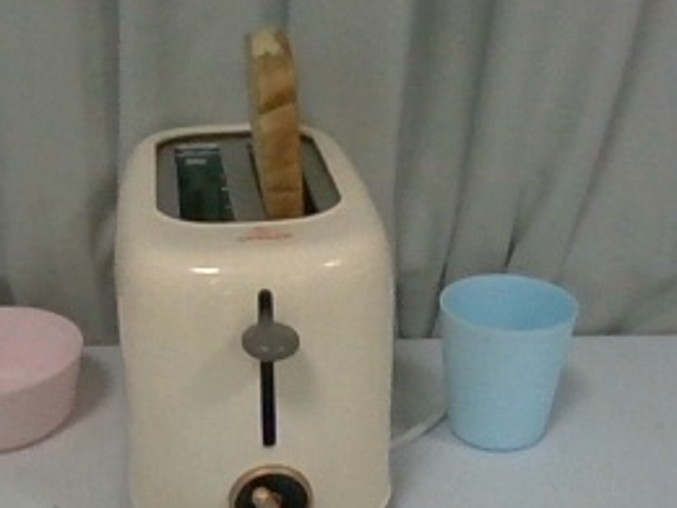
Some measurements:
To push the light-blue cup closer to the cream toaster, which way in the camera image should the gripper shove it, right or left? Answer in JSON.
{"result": "left"}
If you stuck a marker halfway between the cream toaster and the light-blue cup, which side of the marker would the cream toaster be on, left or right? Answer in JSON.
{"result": "left"}
